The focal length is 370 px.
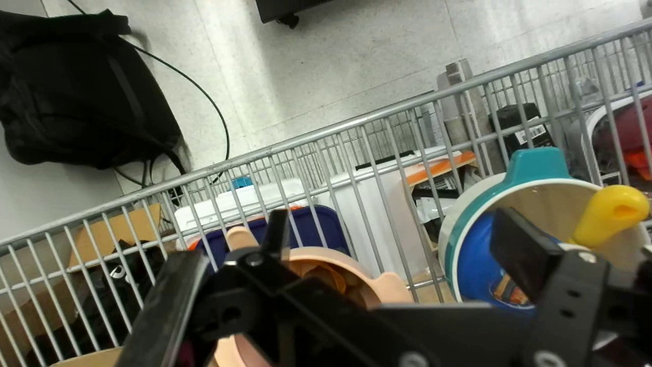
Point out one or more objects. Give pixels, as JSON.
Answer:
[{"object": "wire bench", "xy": [356, 124]}]

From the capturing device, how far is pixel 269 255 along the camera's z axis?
116 mm

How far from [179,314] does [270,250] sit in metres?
0.038

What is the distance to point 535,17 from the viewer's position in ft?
3.024

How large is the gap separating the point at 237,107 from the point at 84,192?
43.0cm

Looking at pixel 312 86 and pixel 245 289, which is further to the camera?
pixel 312 86

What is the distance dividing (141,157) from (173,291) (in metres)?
0.941

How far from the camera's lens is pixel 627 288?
0.360 ft

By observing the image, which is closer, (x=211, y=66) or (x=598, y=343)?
(x=598, y=343)

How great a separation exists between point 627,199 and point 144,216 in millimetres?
800

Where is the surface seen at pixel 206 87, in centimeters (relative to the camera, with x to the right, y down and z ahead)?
(-32.7, -26.5, 102.9)

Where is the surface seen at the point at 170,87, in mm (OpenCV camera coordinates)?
(-430, -268, 1038)

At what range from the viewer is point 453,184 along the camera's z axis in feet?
2.151

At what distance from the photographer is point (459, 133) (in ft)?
2.675

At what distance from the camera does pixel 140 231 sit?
0.765 meters

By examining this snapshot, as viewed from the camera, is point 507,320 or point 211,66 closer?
point 507,320

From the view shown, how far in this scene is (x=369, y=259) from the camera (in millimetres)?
723

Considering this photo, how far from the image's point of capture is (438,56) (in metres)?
0.959
